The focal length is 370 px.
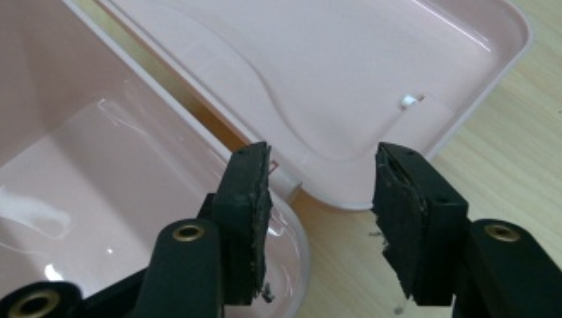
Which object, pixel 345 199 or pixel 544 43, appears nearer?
pixel 345 199

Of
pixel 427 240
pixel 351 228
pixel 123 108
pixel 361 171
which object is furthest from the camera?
pixel 123 108

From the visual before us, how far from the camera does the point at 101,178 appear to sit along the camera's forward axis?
262 mm

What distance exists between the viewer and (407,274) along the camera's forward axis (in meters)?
0.079

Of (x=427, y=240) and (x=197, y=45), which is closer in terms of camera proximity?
(x=427, y=240)

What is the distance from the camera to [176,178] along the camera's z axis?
261 millimetres

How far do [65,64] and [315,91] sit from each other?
164mm

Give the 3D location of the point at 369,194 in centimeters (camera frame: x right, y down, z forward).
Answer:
(3.3, 1.3, 13.7)

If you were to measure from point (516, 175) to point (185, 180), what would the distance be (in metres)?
0.234

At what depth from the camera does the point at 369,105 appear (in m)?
0.180

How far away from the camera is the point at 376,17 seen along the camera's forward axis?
208mm

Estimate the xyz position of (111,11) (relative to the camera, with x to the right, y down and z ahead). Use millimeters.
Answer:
(-80, -70, 175)

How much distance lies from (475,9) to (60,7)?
0.215 metres

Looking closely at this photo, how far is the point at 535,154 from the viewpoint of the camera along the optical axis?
0.869 feet

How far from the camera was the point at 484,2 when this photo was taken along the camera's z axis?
0.196 meters

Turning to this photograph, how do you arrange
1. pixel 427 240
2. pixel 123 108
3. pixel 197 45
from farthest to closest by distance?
pixel 123 108 → pixel 197 45 → pixel 427 240

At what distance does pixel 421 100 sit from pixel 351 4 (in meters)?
0.076

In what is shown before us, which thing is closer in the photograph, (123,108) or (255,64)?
(255,64)

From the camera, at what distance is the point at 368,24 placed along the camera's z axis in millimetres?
206

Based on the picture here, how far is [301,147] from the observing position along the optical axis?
6.06 inches

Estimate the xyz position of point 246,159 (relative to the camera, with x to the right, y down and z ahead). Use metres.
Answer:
(-0.008, 0.000, 0.092)

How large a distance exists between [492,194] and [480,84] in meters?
0.106
